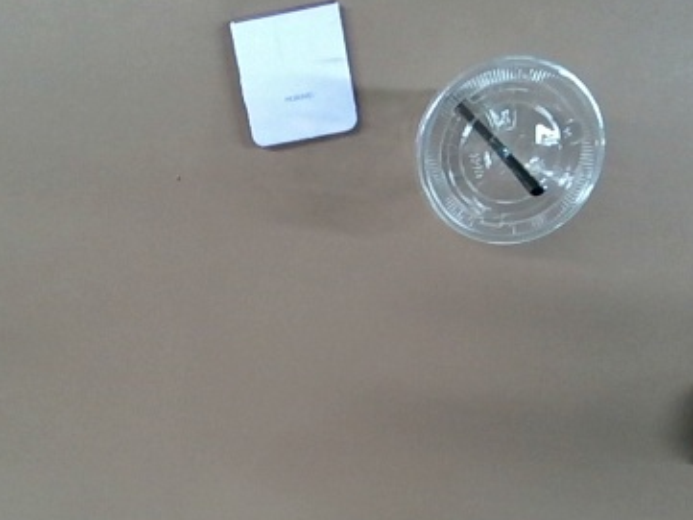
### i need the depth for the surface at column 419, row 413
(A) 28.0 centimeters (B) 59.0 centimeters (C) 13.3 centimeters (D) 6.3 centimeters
(B)

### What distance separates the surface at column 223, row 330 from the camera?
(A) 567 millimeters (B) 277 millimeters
(A)

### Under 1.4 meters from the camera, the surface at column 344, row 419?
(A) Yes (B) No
(A)

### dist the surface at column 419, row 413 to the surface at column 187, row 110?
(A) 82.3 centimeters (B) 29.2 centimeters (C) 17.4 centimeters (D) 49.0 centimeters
(B)

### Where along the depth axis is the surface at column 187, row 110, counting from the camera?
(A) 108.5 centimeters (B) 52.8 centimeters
(B)

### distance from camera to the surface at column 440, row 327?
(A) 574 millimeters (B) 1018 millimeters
(A)

